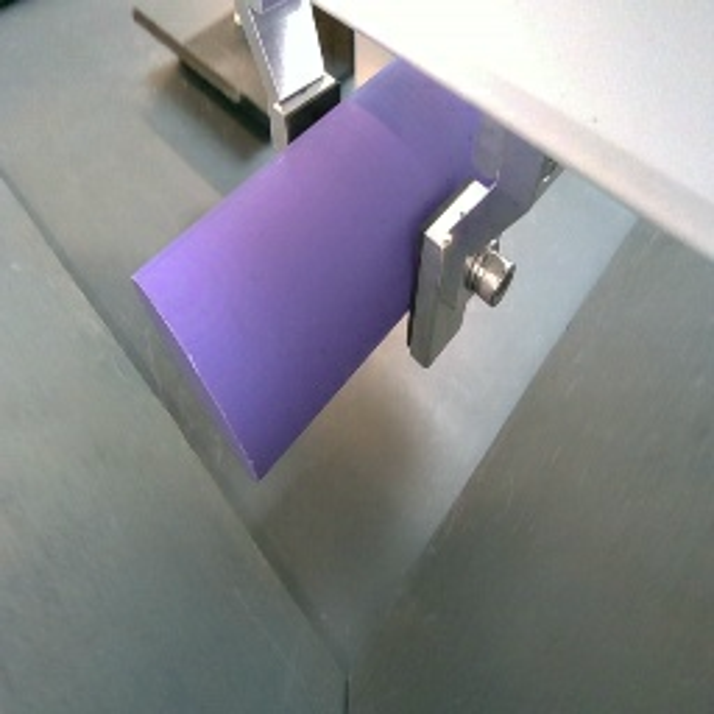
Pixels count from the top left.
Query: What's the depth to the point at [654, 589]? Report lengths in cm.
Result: 10.7 cm
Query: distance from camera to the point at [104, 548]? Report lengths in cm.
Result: 13.8 cm
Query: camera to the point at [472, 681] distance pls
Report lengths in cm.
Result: 12.0 cm
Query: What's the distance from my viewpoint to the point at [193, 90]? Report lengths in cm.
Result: 32.7 cm
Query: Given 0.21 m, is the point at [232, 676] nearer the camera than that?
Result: yes
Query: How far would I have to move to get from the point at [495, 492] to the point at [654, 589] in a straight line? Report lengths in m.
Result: 0.064 m
